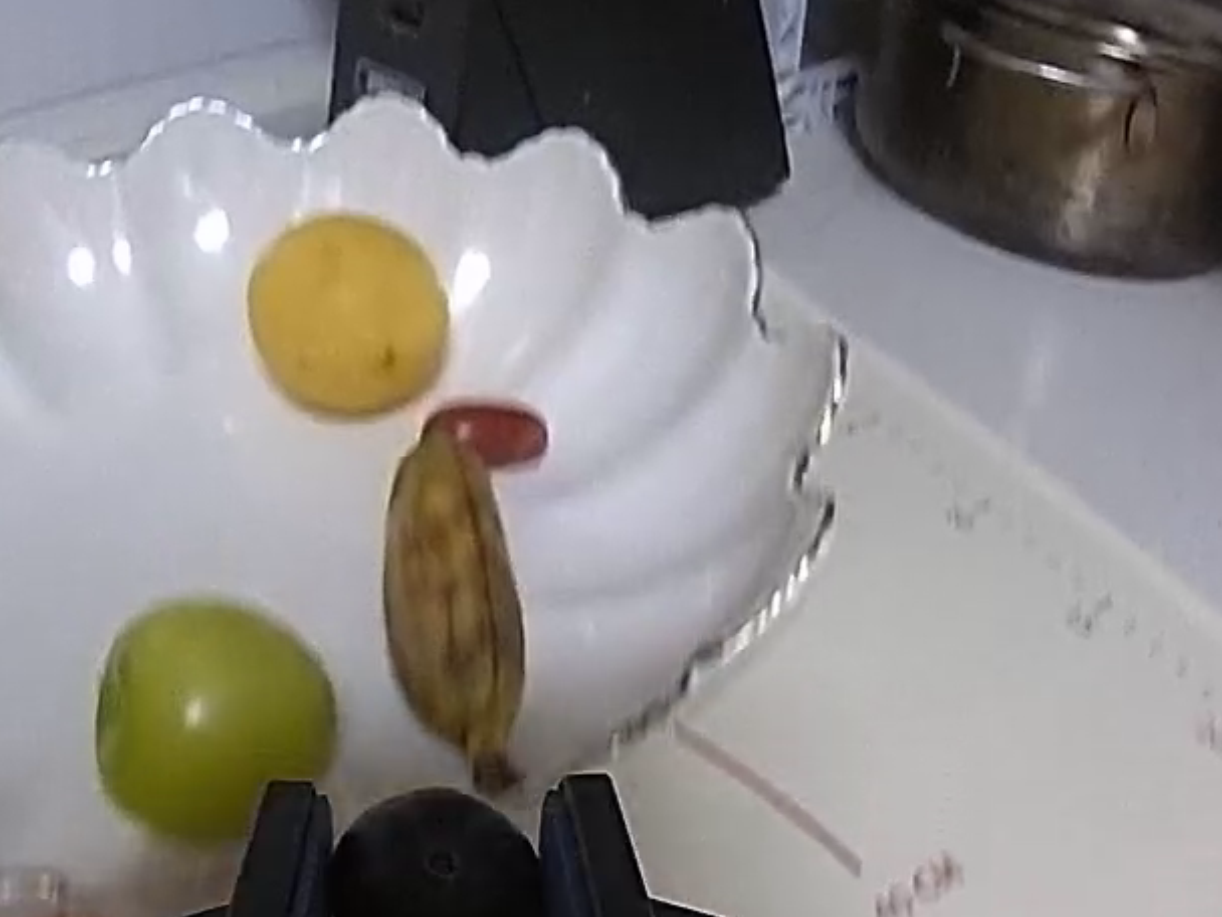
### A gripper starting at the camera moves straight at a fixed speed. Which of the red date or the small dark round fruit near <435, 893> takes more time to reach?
the red date

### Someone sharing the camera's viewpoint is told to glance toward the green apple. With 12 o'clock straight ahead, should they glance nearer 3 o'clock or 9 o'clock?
9 o'clock

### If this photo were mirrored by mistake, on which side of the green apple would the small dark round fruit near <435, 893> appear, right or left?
left

